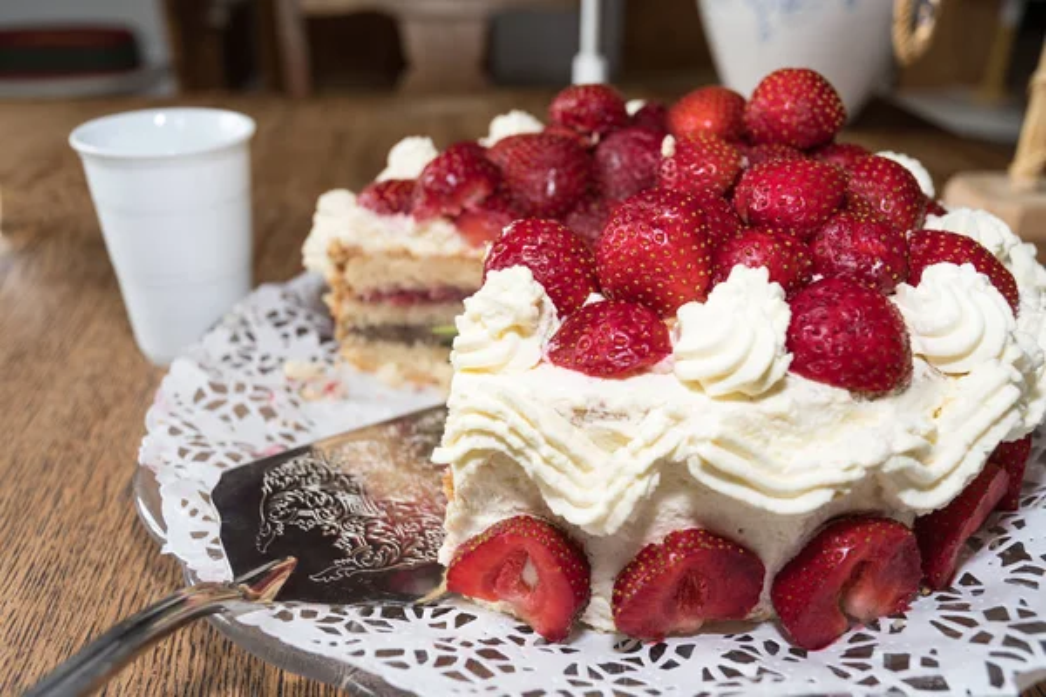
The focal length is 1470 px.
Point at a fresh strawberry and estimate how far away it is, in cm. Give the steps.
Pixel: (686, 584)
Opposite edges: (612, 607), (762, 563)
Apparent span = sqrt((762 - 612)^2 + (607 - 563)^2) = 156 px
Physical span ≈ 3.6 cm
Distance from the camera = focal length * physical span / apparent span = 1470 * 3.6 / 156 = 33.9 cm
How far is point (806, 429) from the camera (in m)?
0.339
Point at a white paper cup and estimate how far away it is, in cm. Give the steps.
Pixel: (173, 216)
Opposite edges: (161, 108), (187, 345)
Apparent span = sqrt((187 - 161)^2 + (345 - 108)^2) = 238 px
Physical span ≈ 7.8 cm
Distance from the camera = focal length * physical span / apparent span = 1470 * 7.8 / 238 = 48.2 cm
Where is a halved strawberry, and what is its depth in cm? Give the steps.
Pixel: (846, 579)
Opposite edges: (781, 619), (914, 537)
Apparent span = sqrt((914 - 781)^2 + (619 - 537)^2) = 156 px
Physical span ≈ 3.6 cm
Distance from the camera = focal length * physical span / apparent span = 1470 * 3.6 / 156 = 33.9 cm
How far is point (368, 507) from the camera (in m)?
0.392
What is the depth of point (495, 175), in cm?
46.7
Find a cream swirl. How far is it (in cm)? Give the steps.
Pixel: (734, 337)
Opposite edges: (705, 391), (769, 277)
Apparent span = sqrt((769 - 705)^2 + (391 - 277)^2) = 131 px
Physical span ≈ 3.0 cm
Distance from the camera = focal length * physical span / apparent span = 1470 * 3.0 / 131 = 33.7 cm
